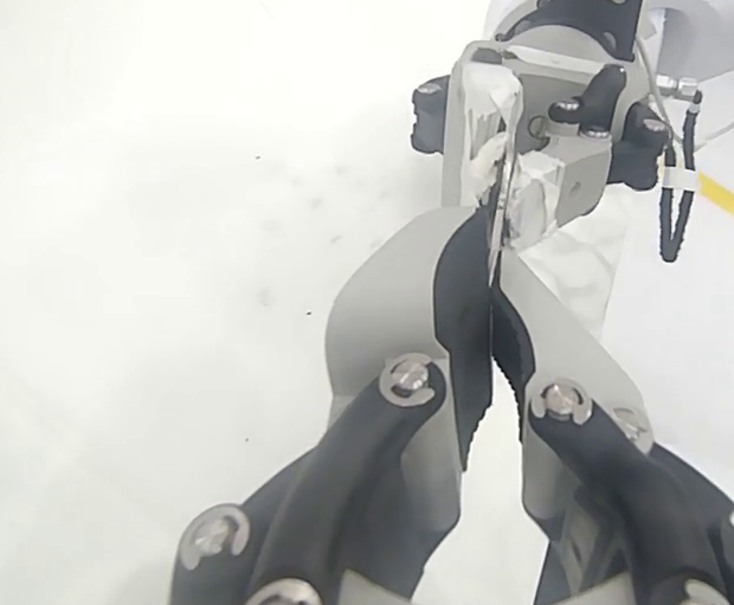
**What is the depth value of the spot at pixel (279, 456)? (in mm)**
Around 261 mm

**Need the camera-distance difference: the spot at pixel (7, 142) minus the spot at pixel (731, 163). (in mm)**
Around -1327 mm

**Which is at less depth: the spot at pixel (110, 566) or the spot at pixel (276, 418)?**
The spot at pixel (110, 566)

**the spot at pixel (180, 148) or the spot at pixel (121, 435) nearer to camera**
The spot at pixel (121, 435)

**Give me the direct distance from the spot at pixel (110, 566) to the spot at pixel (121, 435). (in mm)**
Around 48 mm

